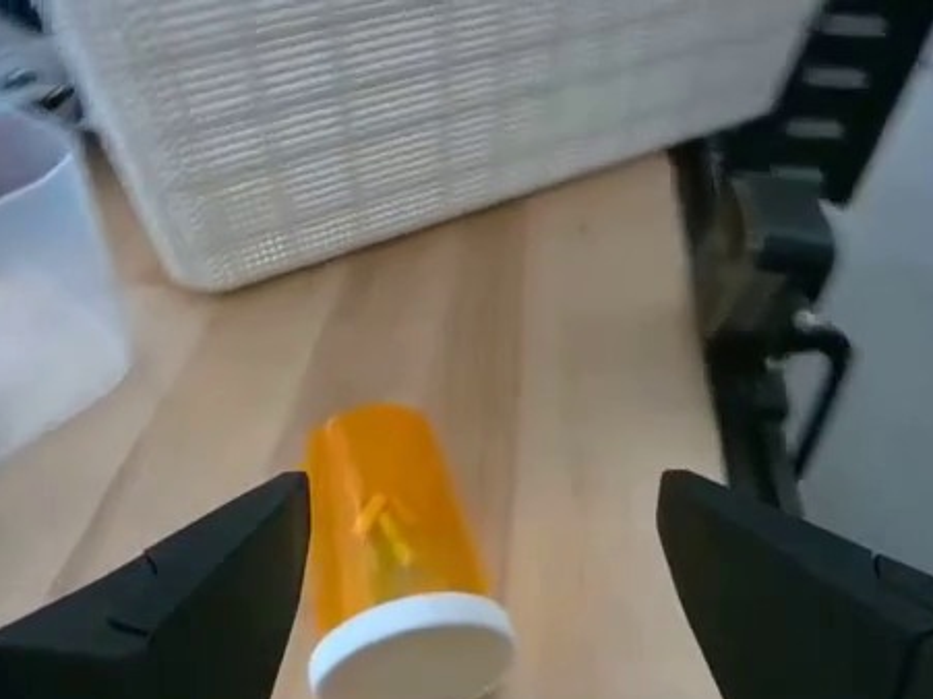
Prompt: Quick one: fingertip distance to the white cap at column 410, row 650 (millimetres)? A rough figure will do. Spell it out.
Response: forty-five millimetres

